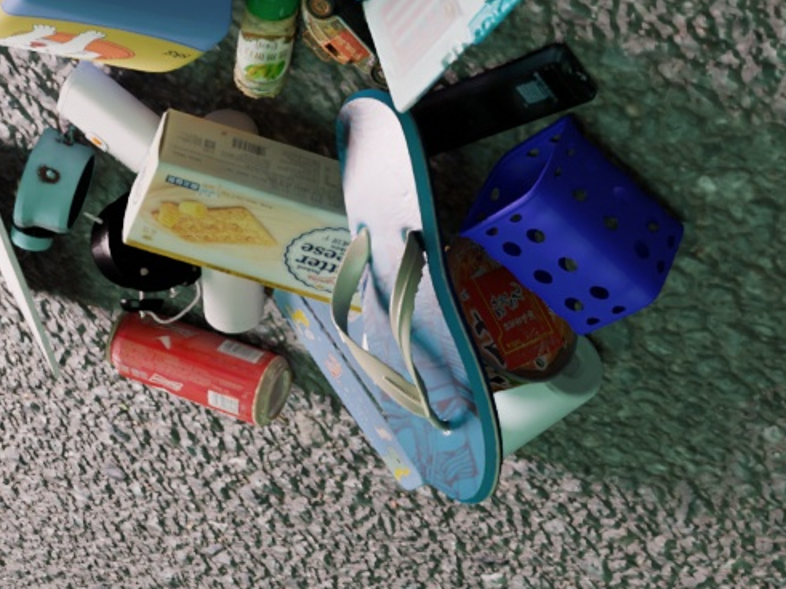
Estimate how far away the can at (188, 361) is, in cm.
135.5
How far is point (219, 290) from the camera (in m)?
1.171
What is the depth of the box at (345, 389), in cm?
120.6
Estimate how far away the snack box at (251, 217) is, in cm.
110.0
